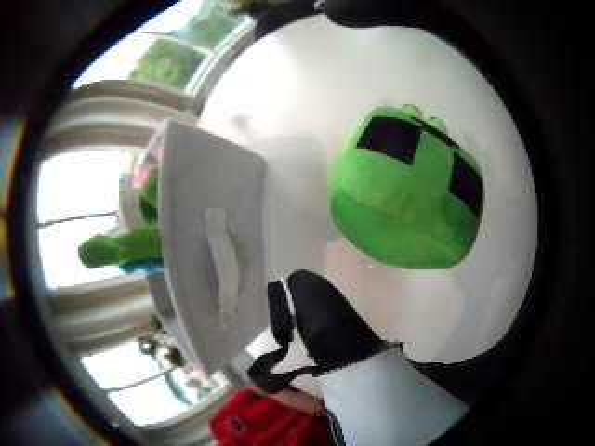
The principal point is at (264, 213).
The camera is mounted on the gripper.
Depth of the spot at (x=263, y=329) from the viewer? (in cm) ~22.6 cm.
